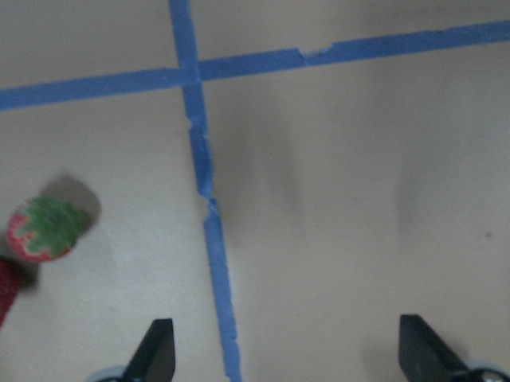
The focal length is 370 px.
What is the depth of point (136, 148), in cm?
18.5
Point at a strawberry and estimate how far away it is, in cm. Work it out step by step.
Location: (45, 228)
Opposite edges: (24, 259), (62, 201)
Size in the image = √((62 - 24)² + (259 - 201)²) = 69 px
Actual size ≈ 3.1 cm
Depth = focal length · actual size / size in the image = 370 · 3.1 / 69 = 16.6 cm
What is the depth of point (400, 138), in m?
0.193
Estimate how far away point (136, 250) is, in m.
0.195
